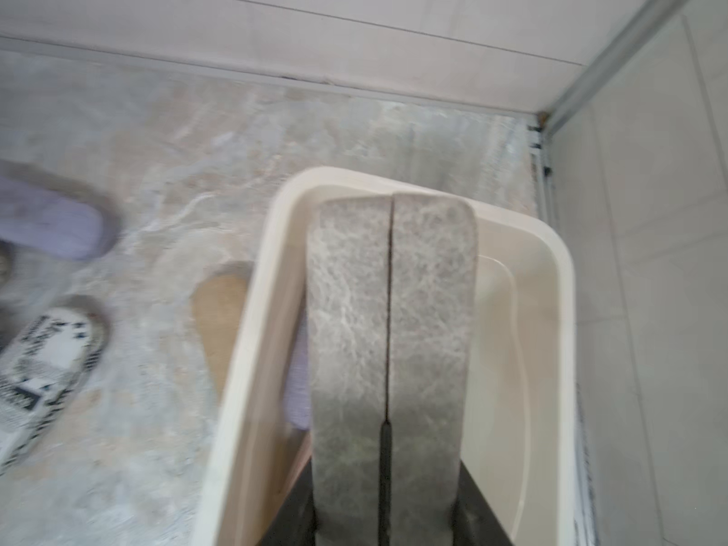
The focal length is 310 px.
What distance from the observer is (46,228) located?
346mm

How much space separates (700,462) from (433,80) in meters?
0.547

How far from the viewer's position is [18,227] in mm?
342

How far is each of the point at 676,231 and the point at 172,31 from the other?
0.630 meters

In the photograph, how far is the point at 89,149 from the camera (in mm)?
410

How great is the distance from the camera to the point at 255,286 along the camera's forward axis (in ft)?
0.715

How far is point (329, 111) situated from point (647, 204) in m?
0.427

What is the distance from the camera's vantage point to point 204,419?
33.8cm

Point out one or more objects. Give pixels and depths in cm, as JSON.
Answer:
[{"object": "tub", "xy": [564, 284], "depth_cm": 23.9}, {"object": "grey case", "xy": [391, 331], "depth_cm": 6.8}]

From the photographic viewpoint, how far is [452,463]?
70mm

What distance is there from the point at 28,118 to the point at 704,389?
2.717 ft

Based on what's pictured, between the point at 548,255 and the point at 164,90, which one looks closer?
the point at 548,255

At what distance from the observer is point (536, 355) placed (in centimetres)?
25.0

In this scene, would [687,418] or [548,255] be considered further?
[687,418]

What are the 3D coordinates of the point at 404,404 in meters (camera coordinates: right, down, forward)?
(0.009, 0.029, 0.070)

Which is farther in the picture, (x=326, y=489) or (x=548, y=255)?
(x=548, y=255)

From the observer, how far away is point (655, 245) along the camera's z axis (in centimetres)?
33.9

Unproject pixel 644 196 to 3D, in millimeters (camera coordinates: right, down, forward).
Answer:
(333, -84, 351)
